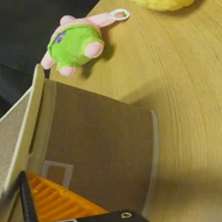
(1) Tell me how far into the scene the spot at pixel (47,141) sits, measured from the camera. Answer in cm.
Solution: roughly 15.7 centimeters
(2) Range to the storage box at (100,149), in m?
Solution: roughly 0.190 meters
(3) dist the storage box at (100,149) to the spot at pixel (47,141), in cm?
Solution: roughly 5.3 centimeters
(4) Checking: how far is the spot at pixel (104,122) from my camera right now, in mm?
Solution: roughly 200 millimeters
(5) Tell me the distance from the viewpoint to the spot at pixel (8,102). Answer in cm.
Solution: roughly 79.8 centimeters
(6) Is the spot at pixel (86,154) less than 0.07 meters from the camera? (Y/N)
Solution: N
